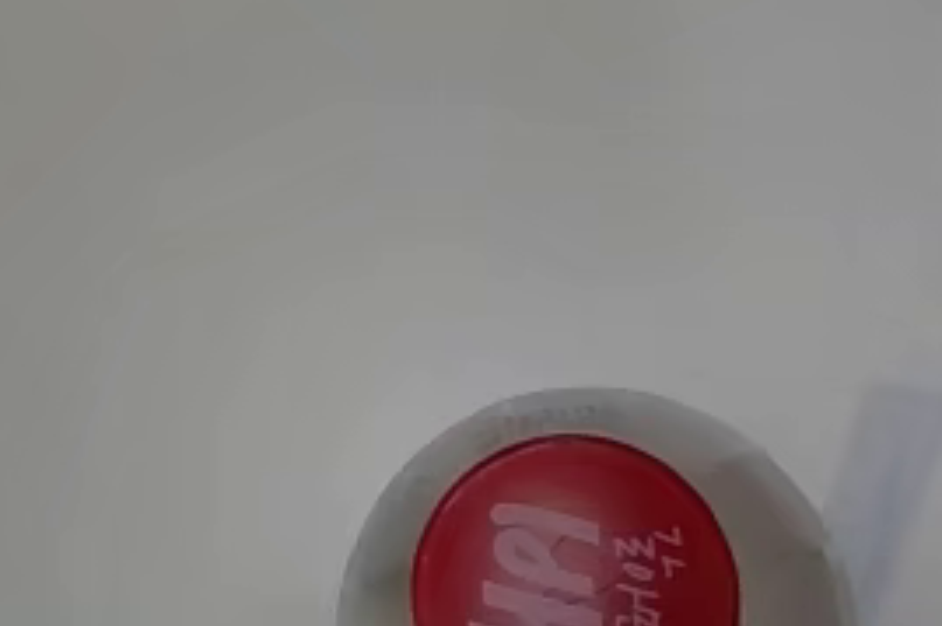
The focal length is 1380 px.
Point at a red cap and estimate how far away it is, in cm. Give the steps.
Location: (600, 603)
Edge pixels: (414, 599), (737, 599)
Apparent size = 737 - 414 = 323 px
True size ~ 2.9 cm
Depth = focal length * true size / apparent size = 1380 * 2.9 / 323 = 12.4 cm
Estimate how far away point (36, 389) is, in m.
0.37
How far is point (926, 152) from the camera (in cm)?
33.9
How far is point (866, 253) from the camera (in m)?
0.34
